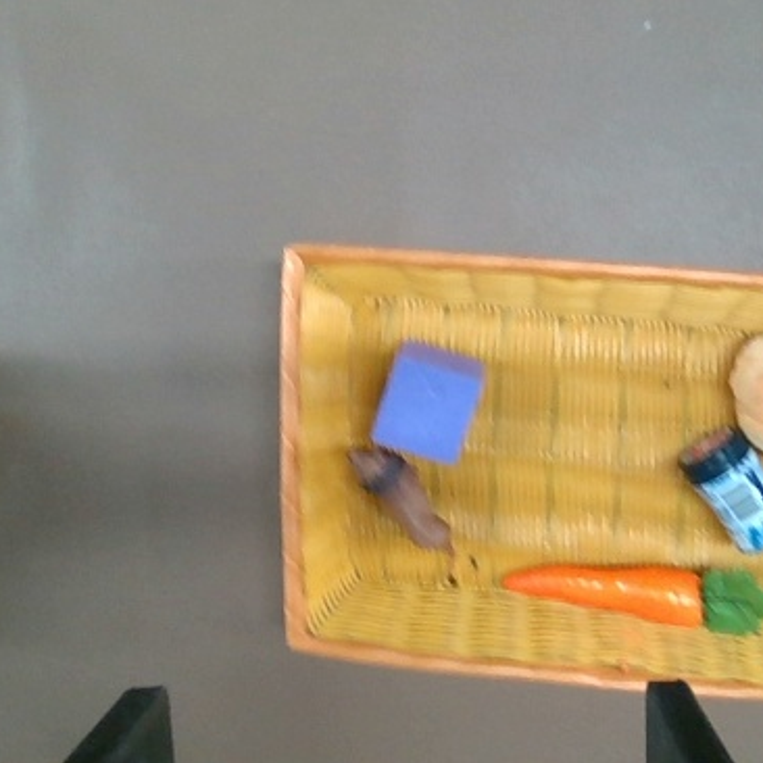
the cube at pixel (434,386) aperture needed: 59 mm
the can at pixel (722,465)–the cube at pixel (434,386) distance: 200 mm
the can at pixel (722,465) camera distance: 541 mm
distance camera to the cube at pixel (434,386): 528 mm
